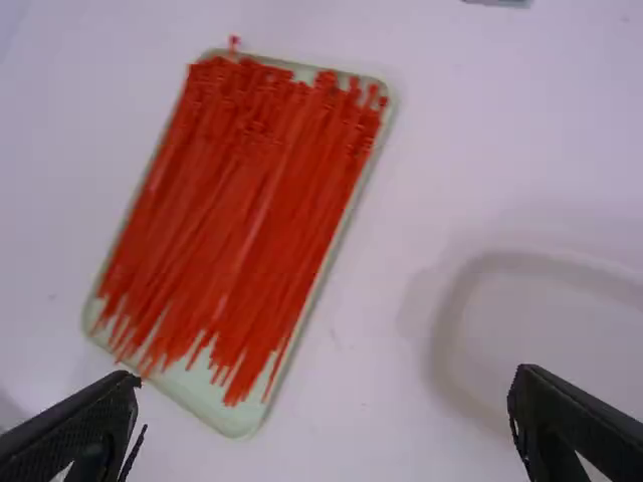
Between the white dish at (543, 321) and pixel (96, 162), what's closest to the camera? The white dish at (543, 321) is nearer the lens.
